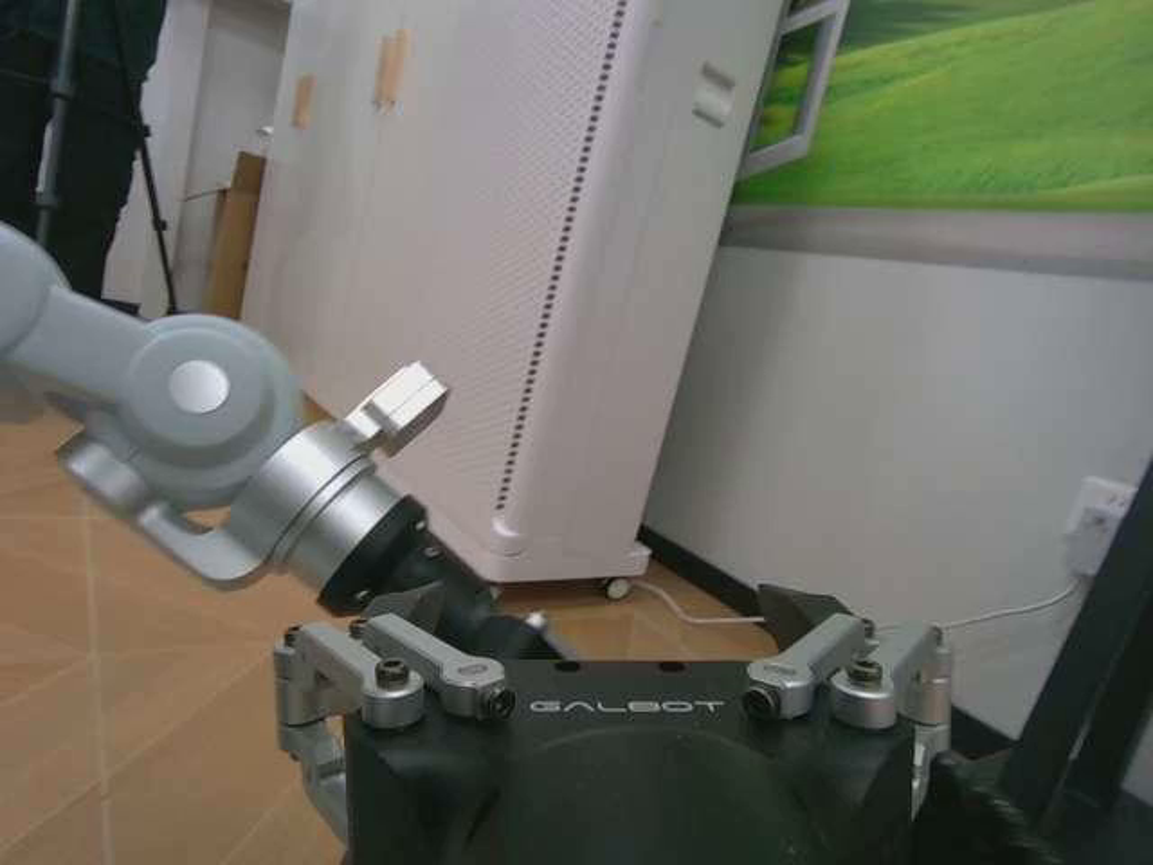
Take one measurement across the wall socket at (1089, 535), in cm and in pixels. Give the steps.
Physical span ≈ 12.3 cm
Edges: (1075, 571), (1111, 482)
Apparent span = √((1111 - 1075)² + (571 - 482)²) = 96 px
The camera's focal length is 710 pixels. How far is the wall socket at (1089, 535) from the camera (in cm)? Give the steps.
Distance from the camera = focal length · physical span / apparent span = 710 · 12.3 / 96 = 91.0 cm
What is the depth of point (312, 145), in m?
2.173
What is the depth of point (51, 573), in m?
0.898
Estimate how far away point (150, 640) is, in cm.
81.0
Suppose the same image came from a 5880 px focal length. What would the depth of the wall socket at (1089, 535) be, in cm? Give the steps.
Distance from the camera = focal length · physical span / apparent span = 5880 · 12.3 / 96 = 753.4 cm
